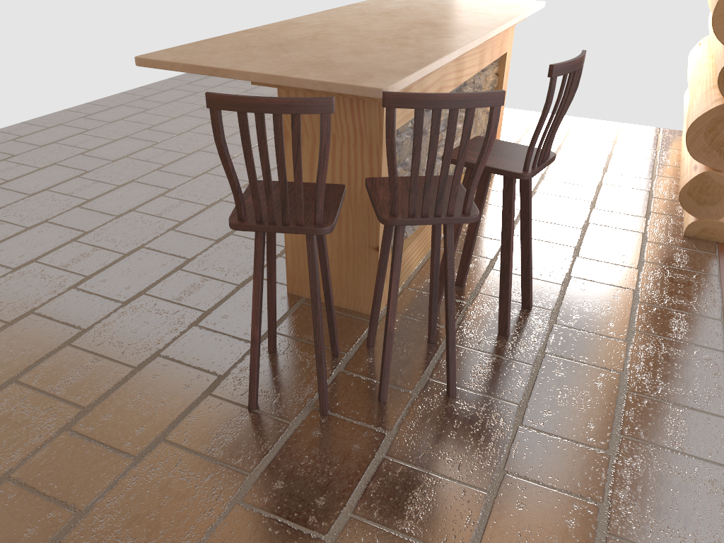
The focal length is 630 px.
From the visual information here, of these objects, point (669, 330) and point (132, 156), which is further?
point (132, 156)

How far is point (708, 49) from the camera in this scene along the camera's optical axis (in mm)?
5343

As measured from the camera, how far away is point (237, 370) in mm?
2851

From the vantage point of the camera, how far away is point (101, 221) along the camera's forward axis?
419 cm

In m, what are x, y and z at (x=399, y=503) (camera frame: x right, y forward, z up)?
(0.13, 2.22, -0.82)

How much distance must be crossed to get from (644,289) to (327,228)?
219 cm

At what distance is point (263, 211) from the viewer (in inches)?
90.9

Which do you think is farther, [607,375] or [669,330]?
[669,330]

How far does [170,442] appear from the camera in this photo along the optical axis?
2460 mm

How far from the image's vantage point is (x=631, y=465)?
2.40m

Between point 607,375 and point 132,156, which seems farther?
point 132,156

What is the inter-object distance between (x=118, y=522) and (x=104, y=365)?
911 mm

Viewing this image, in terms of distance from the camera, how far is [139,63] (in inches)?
108

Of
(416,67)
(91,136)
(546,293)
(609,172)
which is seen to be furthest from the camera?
(91,136)

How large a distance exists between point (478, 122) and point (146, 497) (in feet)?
11.0

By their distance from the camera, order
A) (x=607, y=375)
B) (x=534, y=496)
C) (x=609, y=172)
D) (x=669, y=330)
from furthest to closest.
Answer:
(x=609, y=172)
(x=669, y=330)
(x=607, y=375)
(x=534, y=496)

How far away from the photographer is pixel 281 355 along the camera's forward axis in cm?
296

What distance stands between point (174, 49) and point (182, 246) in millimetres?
1356

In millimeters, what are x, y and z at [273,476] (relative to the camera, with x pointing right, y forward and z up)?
(-328, 2320, -758)

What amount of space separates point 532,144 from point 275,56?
119 centimetres

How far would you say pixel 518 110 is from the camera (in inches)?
268

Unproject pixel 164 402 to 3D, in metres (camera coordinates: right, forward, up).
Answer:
(-0.84, 2.66, -0.56)

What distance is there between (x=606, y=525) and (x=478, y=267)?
1818mm
